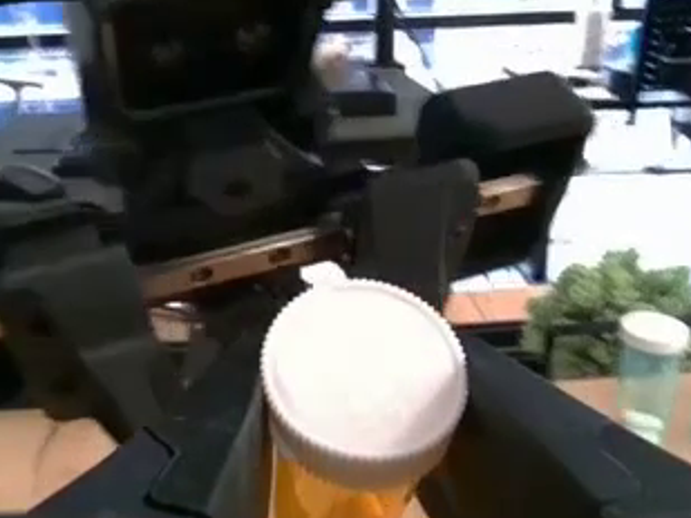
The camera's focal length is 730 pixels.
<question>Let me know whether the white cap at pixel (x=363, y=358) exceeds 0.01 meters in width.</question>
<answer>Yes</answer>
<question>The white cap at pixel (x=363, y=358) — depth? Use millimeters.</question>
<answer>93 millimeters</answer>
